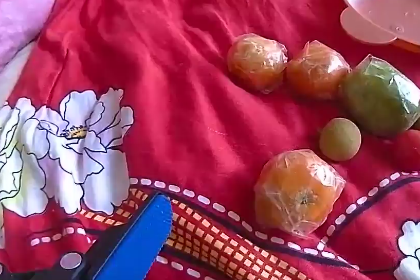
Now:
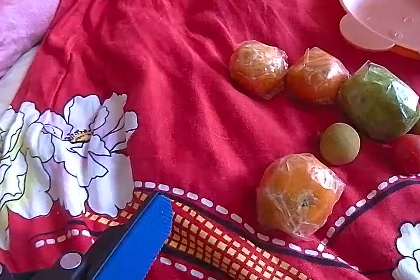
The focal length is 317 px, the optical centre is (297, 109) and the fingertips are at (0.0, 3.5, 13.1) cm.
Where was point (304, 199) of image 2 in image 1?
[303, 197]
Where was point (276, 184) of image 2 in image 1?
[274, 181]
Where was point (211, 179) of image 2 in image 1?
[208, 176]
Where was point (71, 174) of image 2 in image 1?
[66, 171]
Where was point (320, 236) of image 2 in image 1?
[319, 234]
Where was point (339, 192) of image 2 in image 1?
[339, 189]
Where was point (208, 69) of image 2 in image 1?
[205, 63]
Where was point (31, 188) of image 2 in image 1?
[26, 185]
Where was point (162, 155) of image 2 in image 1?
[157, 151]
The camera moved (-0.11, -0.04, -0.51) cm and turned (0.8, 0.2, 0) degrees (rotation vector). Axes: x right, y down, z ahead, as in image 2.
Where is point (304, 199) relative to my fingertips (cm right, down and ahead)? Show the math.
In image 1: (303, 197)
Lens distortion: small
Corrected for the turn = (303, 197) rotated by (-0.8, -0.2, 0) degrees = (302, 202)
Disparity in y = 202 - 199 = 3 px, too small to triangulate
Estimated depth ~ 15.3 cm
Right of the camera = (x - centre x) * depth / focal length = (304 - 297) * 15.3 / 317 = 0.3 cm
Down from the camera = (y - centre y) * depth / focal length = (199 - 109) * 15.3 / 317 = 4.3 cm
From the fingertips = (right, down, depth) - fingertips = (0.3, 4.3, 15.3) - (0.0, 3.5, 13.1) = (0.3, 0.8, 2.2) cm
Would the fingertips close on that exact spot? no
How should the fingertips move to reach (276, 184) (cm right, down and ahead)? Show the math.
In image 1: (274, 181)
Lens distortion: small
Corrected for the turn = (274, 181) rotated by (-0.8, -0.2, 0) degrees = (273, 186)
Disparity in x = 273 - 276 = -3 px, too small to triangulate
Estimated depth ~ 15.4 cm
Right of the camera = (x - centre x) * depth / focal length = (276 - 297) * 15.4 / 317 = -1.0 cm
Down from the camera = (y - centre y) * depth / focal length = (184 - 109) * 15.4 / 317 = 3.6 cm
From the fingertips = (right, down, depth) - fingertips = (-1.0, 3.6, 15.4) - (0.0, 3.5, 13.1) = (-1.0, 0.1, 2.3) cm
Would the fingertips close on that exact spot? no
